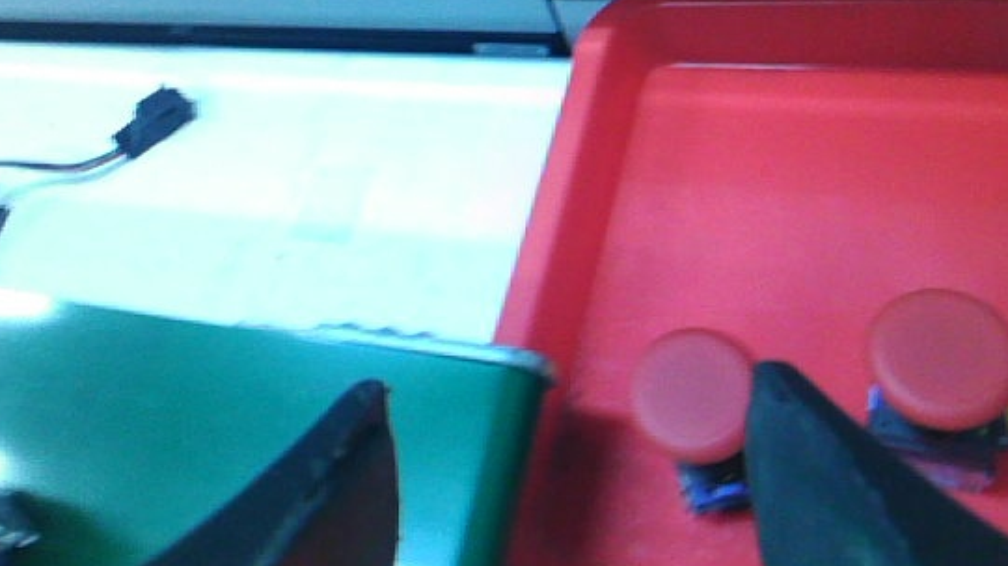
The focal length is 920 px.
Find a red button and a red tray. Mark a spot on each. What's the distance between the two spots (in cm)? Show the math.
Red button: at (945, 356), depth ≈ 23.9 cm
Red tray: at (776, 164), depth ≈ 36.9 cm
Gap across the image ≈ 5.5 cm
Depth gap = 36.9 − 23.9 = 13.0 cm
Total distance = √(gap across the image² + depth gap²) = √(5.5² + 13.0²) = 14.1 cm
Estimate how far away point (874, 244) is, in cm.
34.1
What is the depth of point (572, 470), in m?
0.324
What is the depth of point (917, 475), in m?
0.086
